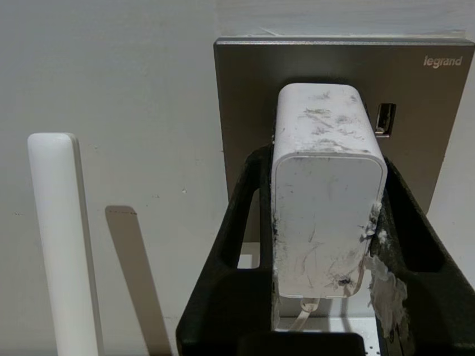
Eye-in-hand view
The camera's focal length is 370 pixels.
1. Suppose the dark grey wall socket stays put and the scuffed white adapter is blown toward it. Would the scuffed white adapter drift to the right in the photo?
yes
2. From this camera angle, which side of the scuffed white adapter should you search to find the dark grey wall socket: right or left?
right
3. Sorting by position in the frame with the highest in the image listed first, which of the dark grey wall socket or the scuffed white adapter comes first?
the dark grey wall socket
4. If you rotated this photo by 180 degrees, would the scuffed white adapter be the lower of the two, compared with the dark grey wall socket?
no
